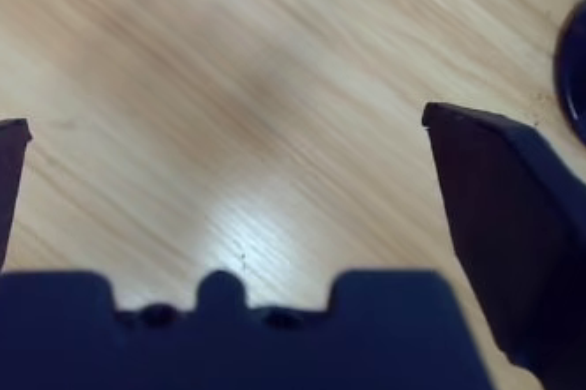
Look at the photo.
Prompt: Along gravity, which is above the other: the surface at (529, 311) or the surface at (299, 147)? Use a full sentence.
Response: Of the surface at (529, 311) and the surface at (299, 147), the surface at (529, 311) is higher.

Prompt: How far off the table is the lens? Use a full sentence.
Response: The lens's height over the table is 27.4 cm.

